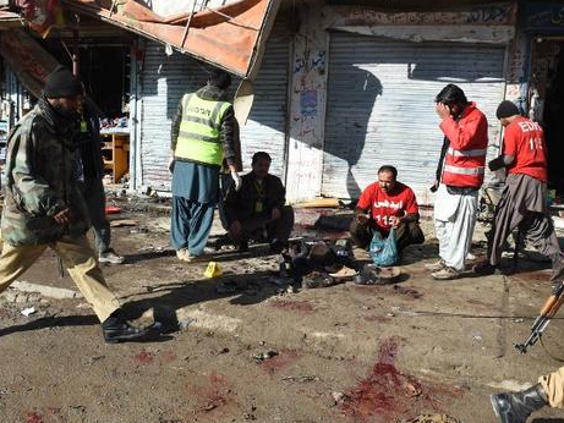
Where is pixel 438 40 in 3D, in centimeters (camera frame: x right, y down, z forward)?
(211, -230, 858)

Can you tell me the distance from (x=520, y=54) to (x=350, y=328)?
5.37m

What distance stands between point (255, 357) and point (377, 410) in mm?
1017

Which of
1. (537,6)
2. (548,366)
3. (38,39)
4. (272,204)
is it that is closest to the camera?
(548,366)

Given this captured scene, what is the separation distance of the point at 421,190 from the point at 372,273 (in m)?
3.61

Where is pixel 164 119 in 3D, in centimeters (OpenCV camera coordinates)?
(-192, -151, 1055)

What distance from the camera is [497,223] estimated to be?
5.82m

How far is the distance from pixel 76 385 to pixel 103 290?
2.33 feet

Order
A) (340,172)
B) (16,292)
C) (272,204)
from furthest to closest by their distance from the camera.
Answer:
(340,172) > (272,204) > (16,292)

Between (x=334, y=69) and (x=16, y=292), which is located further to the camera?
(x=334, y=69)

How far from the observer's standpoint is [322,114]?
938cm

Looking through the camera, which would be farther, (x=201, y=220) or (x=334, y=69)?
(x=334, y=69)

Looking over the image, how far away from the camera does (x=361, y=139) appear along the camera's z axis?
9235 millimetres

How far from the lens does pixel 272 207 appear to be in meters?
6.76

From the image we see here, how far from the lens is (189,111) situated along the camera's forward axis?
6049mm

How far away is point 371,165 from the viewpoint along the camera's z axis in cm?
923

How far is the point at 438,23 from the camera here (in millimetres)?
8479

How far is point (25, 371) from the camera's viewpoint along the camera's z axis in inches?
161

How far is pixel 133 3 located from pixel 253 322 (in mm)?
5745

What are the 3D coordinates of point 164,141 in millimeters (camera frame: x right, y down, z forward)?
(-1924, -1152, 10586)

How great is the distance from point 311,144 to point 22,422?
6647mm

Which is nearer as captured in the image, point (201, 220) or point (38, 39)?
point (201, 220)

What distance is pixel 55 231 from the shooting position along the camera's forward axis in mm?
4247
